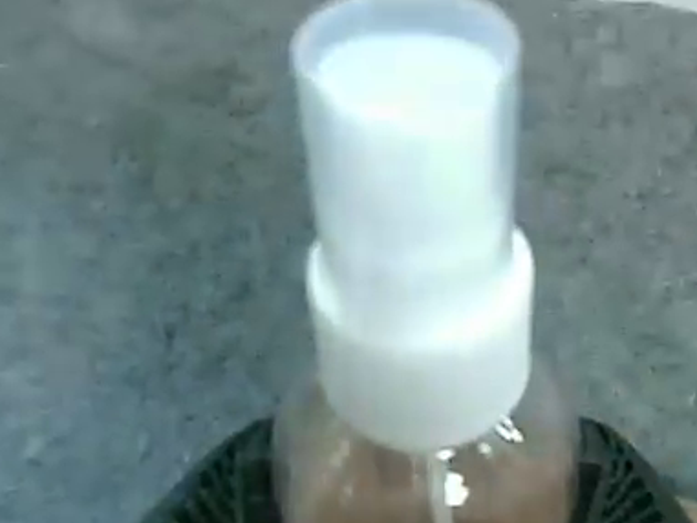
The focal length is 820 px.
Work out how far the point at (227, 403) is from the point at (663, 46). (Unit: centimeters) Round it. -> About 16 centimeters.
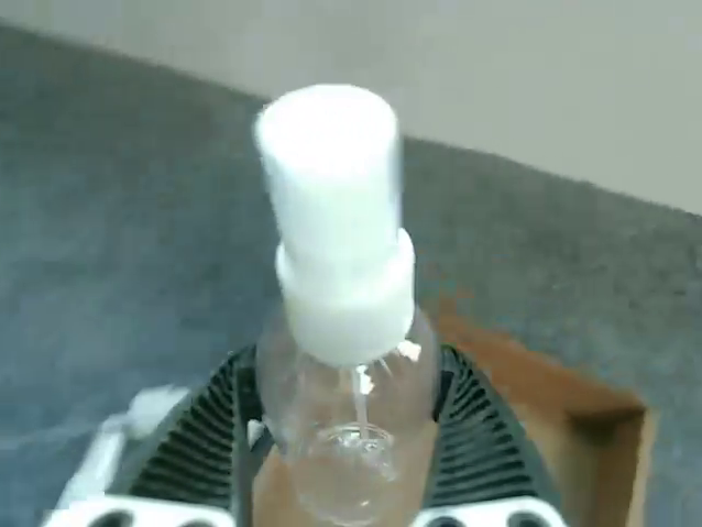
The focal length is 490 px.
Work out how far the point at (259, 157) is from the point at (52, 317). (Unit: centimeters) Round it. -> About 18 centimeters.
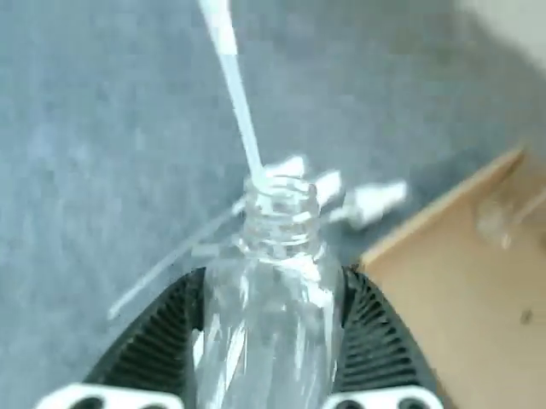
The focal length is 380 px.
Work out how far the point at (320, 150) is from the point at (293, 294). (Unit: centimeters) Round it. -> About 20 centimeters.
